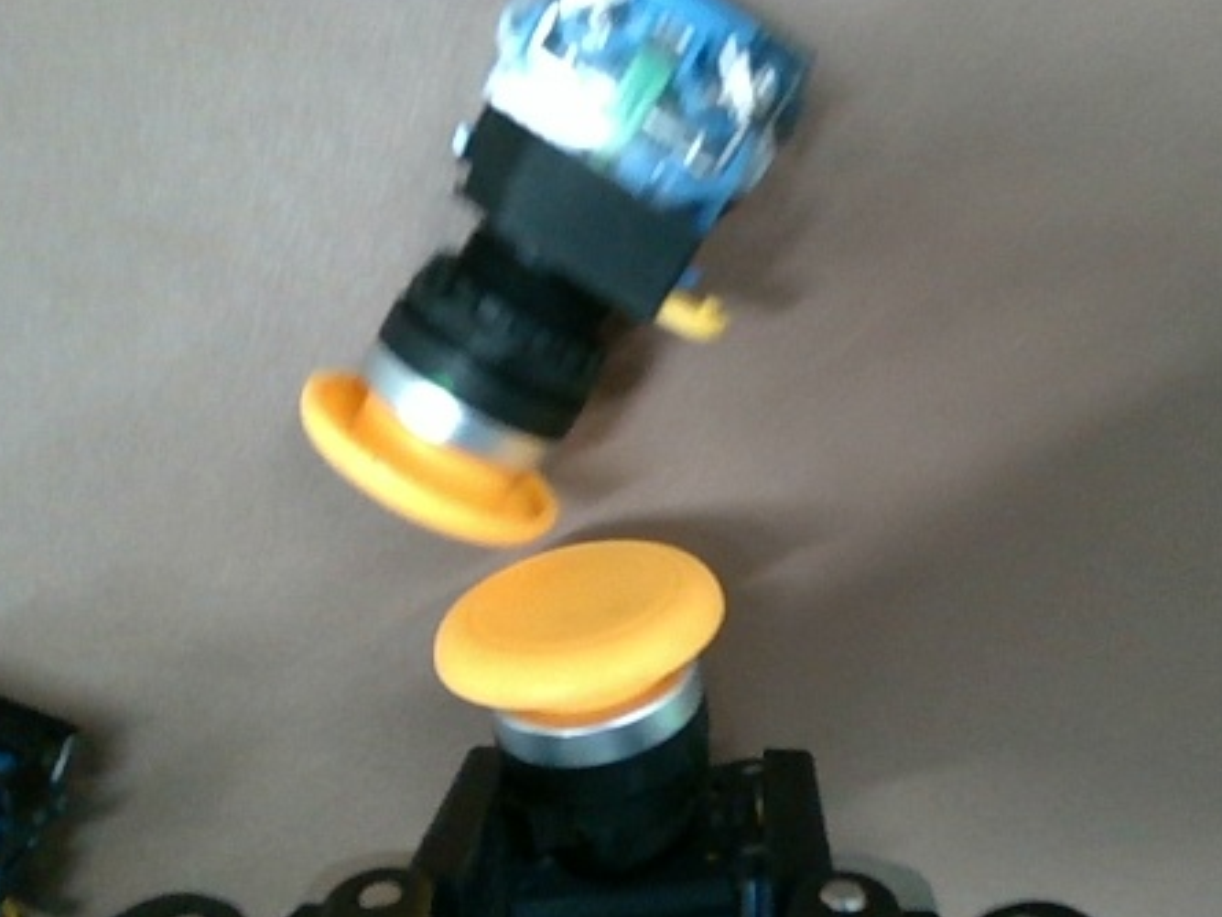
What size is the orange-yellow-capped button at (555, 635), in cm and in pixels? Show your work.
Actual size: about 3.9 cm
Opposite edges: (438, 665), (721, 594)
Size in the image = sqrt((721 - 438)^2 + (665 - 594)^2) = 292 px
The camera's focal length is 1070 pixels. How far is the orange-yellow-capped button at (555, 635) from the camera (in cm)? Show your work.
Distance from the camera = focal length * actual size / size in the image = 1070 * 3.9 / 292 = 14.3 cm
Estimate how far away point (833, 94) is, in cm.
15.6
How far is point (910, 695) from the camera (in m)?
0.178
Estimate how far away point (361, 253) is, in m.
0.163
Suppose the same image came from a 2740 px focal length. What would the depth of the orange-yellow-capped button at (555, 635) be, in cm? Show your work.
Distance from the camera = focal length * actual size / size in the image = 2740 * 3.9 / 292 = 36.6 cm
